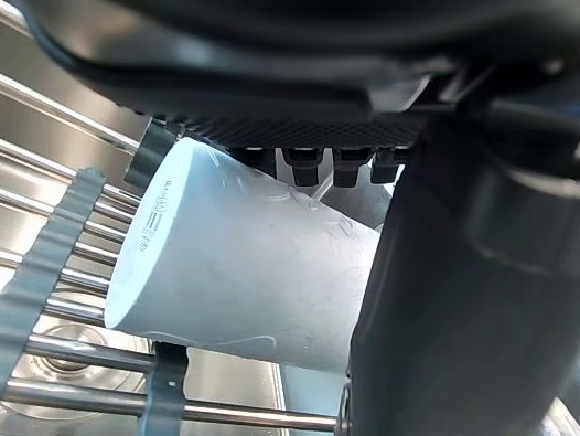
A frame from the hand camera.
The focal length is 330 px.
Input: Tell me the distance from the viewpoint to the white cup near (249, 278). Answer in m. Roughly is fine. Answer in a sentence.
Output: The camera is separated from the white cup near (249, 278) by 0.09 m.
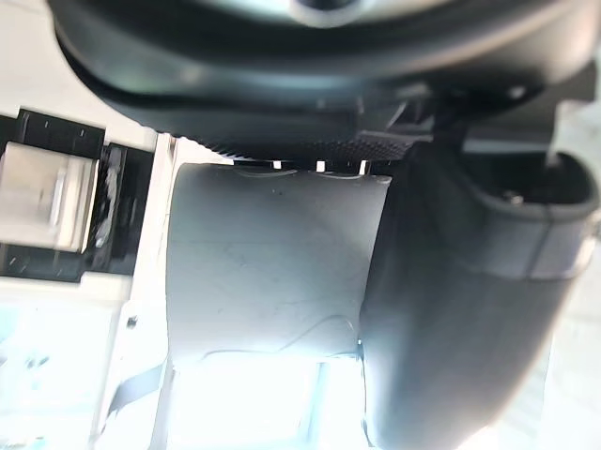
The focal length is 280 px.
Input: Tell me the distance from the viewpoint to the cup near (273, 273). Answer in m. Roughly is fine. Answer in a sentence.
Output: The camera is separated from the cup near (273, 273) by 0.08 m.
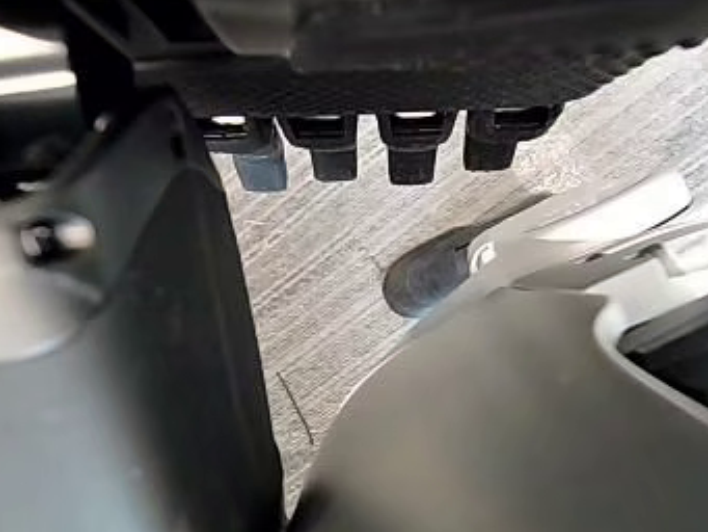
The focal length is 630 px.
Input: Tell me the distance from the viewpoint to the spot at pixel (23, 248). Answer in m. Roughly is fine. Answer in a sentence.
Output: The camera is separated from the spot at pixel (23, 248) by 0.04 m.
